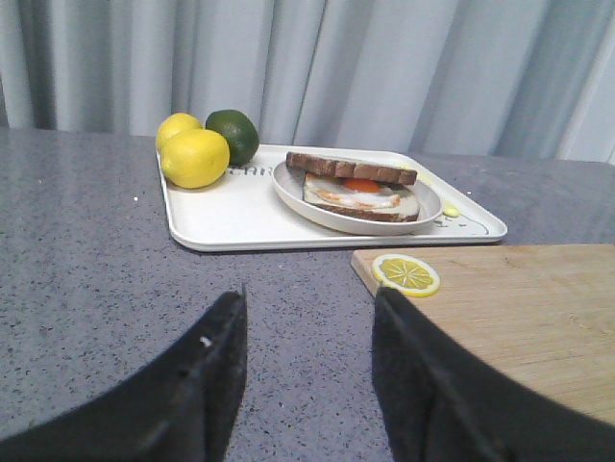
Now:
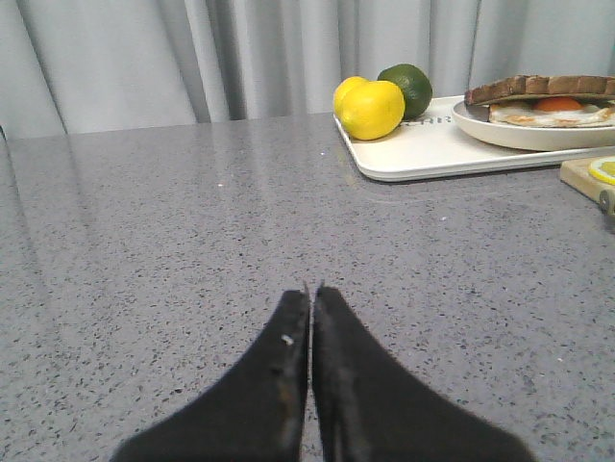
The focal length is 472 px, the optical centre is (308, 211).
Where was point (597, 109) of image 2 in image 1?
[391, 192]
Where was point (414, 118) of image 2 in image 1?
[239, 166]
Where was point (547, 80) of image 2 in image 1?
[353, 166]
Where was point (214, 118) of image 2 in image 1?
[13, 123]
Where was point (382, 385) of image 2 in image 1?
on the gripper
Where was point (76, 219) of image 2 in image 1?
out of view
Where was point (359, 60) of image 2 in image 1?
[193, 87]
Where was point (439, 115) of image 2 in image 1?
[264, 164]
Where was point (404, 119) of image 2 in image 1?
[229, 166]
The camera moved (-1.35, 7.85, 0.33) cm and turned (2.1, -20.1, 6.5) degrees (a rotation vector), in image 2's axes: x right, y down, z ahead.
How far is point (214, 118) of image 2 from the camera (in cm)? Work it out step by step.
Same point in image 1: (13, 123)
Lens distortion: small
With the camera's turn undone = (13, 123) rotated by (-2.1, 20.1, -6.5) degrees = (203, 172)
Parallax in y = 172 - 118 = 54 px
Pixels from centre = 172 - 211 = -39 px
Depth = (focal length * move down - pixels from centre * move ahead) / parallax = (472 * 7.85 - (-39) * 0.33) / 54 = (3705.2 - (-12.87)) / 54 = 3718.07 / 54 = 68.9 cm
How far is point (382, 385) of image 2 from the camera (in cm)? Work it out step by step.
Same point in image 1: it moves with the camera, so can't triangulate
Depth by eye ~ 7.1 cm
